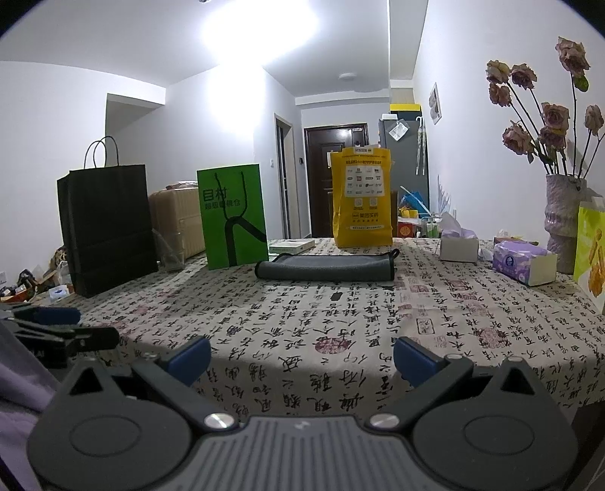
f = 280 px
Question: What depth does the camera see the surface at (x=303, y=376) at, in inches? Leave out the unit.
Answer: 11.6

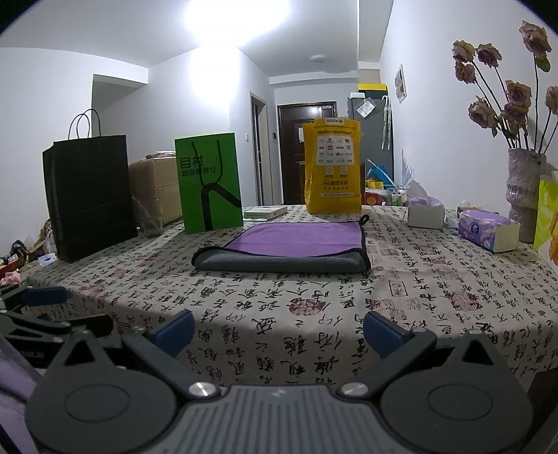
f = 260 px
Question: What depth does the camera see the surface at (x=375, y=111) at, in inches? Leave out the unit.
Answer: 114.0

